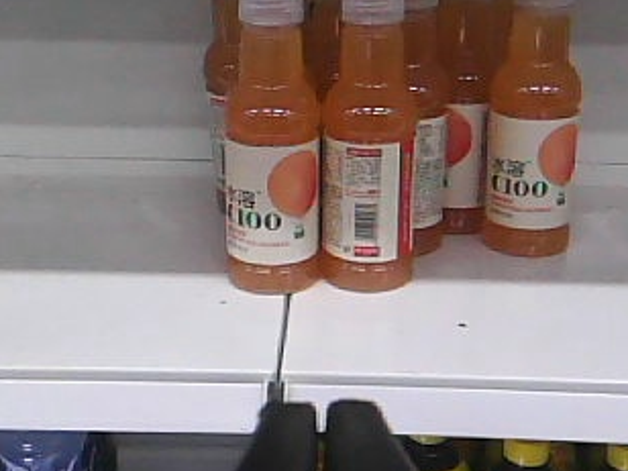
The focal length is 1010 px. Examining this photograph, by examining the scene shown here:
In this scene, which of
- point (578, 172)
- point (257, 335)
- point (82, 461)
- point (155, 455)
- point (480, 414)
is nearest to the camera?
point (480, 414)

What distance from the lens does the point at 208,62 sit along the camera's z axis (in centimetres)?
75.6

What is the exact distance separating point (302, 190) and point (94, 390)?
0.181m

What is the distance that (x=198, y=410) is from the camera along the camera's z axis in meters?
0.577

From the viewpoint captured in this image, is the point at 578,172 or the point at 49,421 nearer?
the point at 49,421

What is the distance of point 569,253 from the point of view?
2.413 ft

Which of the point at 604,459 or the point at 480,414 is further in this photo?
the point at 604,459

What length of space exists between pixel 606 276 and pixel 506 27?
0.191m

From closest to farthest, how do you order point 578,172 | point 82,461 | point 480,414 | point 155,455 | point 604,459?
point 480,414 < point 604,459 < point 82,461 < point 578,172 < point 155,455

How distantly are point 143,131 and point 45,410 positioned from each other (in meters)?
0.351

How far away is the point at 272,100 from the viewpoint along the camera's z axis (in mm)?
629

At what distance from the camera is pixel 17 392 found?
22.64 inches

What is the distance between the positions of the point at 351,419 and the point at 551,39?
2.019 ft

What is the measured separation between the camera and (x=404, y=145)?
0.642 meters

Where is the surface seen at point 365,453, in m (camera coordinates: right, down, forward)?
(0.005, 0.022, 0.101)

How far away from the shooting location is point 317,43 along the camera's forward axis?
0.658 meters

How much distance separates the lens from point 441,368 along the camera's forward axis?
582 mm

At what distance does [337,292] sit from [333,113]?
0.121 metres

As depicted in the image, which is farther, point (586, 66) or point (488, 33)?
point (586, 66)

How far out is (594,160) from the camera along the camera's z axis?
0.870m

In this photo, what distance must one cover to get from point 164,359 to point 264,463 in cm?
50.3

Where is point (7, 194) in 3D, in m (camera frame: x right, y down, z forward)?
(-0.256, -0.034, 0.841)

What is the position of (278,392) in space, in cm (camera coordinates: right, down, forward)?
(-2.1, 9.0, 57.4)
